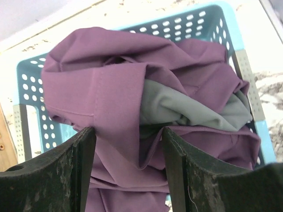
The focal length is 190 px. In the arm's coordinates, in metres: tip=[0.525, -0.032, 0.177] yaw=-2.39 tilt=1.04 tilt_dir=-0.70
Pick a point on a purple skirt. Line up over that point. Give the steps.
Purple skirt: pixel (97, 84)
Spot straight below the gripper: (128, 131)
Offset right in the picture ≈ -0.025 m
Offset up in the picture ≈ 0.038 m
Picture right, in the arm's axes = (cos(yaw), sin(yaw)) = (cos(-2.39), sin(-2.39)) = (-0.731, -0.683)
Picture up, in the arm's axes = (-sin(yaw), cos(yaw)) = (0.683, -0.731)
Move = offset right × picture right + offset up × picture up = -0.025 × (-0.731, -0.683) + 0.038 × (0.683, -0.731) = (0.044, -0.011) m
Target = tip + move = (0.525, -0.032) + (0.044, -0.011) = (0.569, -0.043) m
Length of the move = √(0.044² + (-0.011)²) = 0.045 m
Already lined up (within 0.02 m)? 0.045 ≥ 0.02, so no
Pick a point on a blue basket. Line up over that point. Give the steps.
Blue basket: pixel (212, 17)
Spot straight below the gripper: (128, 131)
Offset right in the picture ≈ 0.087 m
Offset up in the picture ≈ 0.144 m
Picture right, in the arm's axes = (cos(yaw), sin(yaw)) = (cos(-2.39), sin(-2.39)) = (-0.731, -0.683)
Picture up, in the arm's axes = (-sin(yaw), cos(yaw)) = (0.683, -0.731)
Move = offset right × picture right + offset up × picture up = 0.087 × (-0.731, -0.683) + 0.144 × (0.683, -0.731) = (0.035, -0.165) m
Target = tip + move = (0.525, -0.032) + (0.035, -0.165) = (0.560, -0.197) m
Length of the move = √(0.035² + (-0.165)²) = 0.169 m
Already lined up (within 0.02 m)? 0.169 ≥ 0.02, so no
